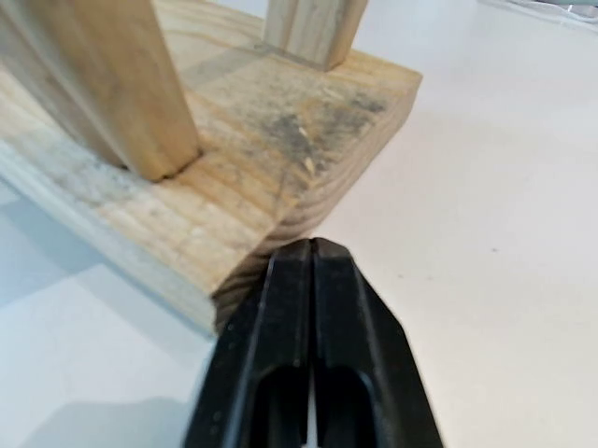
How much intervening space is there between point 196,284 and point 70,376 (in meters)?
0.05

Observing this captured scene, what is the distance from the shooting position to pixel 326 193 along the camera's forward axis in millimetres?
94

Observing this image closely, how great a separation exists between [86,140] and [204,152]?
3.0 cm

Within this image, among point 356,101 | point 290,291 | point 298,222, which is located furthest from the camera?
point 356,101

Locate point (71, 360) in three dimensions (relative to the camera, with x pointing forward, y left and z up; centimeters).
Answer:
(7.9, 6.5, -3.4)

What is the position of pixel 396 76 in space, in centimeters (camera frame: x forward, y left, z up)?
(13.4, -4.4, 7.6)

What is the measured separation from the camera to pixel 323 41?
121 mm

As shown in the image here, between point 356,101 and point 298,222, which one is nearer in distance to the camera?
point 298,222

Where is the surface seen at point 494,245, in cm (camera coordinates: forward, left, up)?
(11.2, -7.6, -0.3)

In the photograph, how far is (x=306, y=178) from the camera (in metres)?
0.09

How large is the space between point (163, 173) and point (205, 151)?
0.01 meters

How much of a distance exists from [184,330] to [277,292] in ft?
0.13

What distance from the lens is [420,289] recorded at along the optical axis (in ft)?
0.32

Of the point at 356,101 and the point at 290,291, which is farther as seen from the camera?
the point at 356,101

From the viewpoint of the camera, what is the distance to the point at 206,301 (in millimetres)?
68

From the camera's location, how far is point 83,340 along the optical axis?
0.08 meters

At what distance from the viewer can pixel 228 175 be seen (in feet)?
0.27

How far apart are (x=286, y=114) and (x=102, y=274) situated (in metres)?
0.08

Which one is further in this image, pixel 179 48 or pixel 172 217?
pixel 179 48

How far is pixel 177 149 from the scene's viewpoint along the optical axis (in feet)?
0.26

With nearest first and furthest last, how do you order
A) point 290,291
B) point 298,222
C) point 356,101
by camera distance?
point 290,291
point 298,222
point 356,101

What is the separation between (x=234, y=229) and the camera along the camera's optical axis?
7.3 cm

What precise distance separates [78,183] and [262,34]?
0.11m
